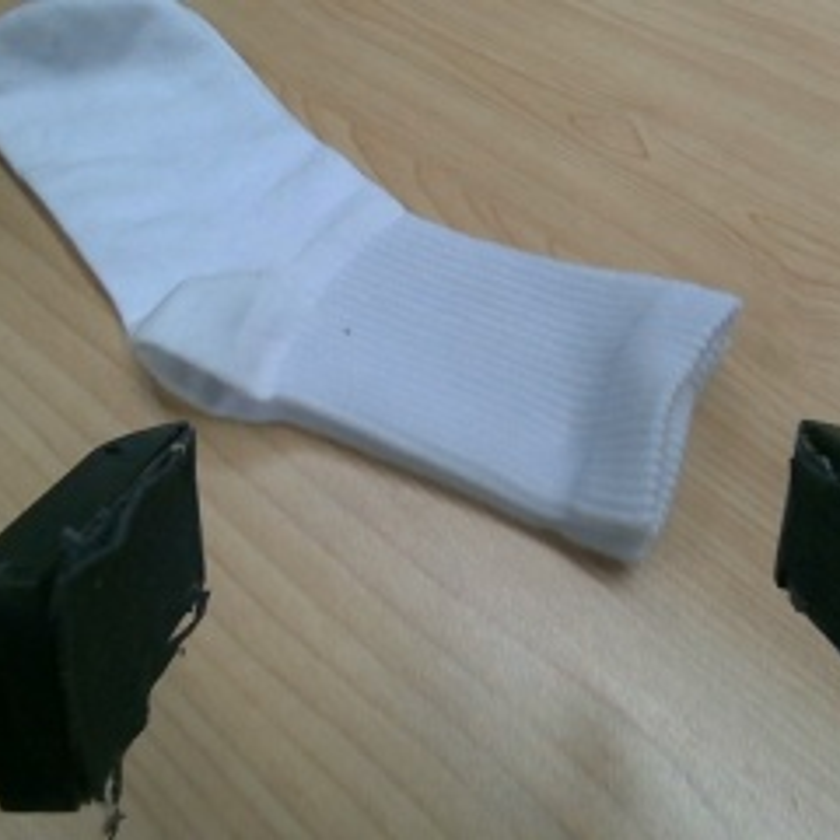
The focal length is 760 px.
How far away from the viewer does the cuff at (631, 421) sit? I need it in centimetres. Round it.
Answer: 17
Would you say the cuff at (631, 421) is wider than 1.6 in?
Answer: Nope
